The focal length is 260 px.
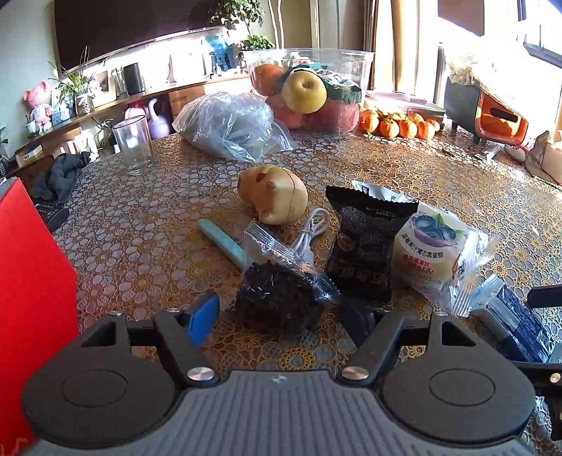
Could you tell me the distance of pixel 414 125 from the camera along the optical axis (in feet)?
1.283

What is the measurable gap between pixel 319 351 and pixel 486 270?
0.530 feet

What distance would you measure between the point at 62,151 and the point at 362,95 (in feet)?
5.775

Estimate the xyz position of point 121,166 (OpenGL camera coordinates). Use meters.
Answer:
(-0.265, 0.113, -0.378)

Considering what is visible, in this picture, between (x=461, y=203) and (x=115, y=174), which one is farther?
(x=115, y=174)

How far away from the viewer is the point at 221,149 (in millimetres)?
319

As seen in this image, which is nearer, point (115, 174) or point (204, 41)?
point (115, 174)

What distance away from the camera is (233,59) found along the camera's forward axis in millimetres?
1440

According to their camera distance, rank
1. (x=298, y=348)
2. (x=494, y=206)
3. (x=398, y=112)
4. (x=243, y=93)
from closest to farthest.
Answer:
1. (x=298, y=348)
2. (x=494, y=206)
3. (x=243, y=93)
4. (x=398, y=112)

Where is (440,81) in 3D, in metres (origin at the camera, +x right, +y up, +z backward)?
(1.009, 0.947, -1.206)

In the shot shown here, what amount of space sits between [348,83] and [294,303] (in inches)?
15.83

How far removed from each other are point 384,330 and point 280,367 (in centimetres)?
7.6

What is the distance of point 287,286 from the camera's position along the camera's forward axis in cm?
14.1

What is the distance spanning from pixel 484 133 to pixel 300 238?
49.2cm

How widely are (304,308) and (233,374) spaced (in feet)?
0.271

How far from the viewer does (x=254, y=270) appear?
0.483 feet

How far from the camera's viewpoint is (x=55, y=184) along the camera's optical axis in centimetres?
29.4

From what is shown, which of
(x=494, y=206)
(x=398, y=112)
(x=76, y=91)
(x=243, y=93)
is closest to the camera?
(x=494, y=206)

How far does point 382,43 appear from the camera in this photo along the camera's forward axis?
1.074 m

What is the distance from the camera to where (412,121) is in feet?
1.414

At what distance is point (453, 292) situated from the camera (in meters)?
0.130

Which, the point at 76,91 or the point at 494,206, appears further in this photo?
the point at 76,91

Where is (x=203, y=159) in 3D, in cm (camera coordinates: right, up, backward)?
(-10.7, 10.5, -35.6)
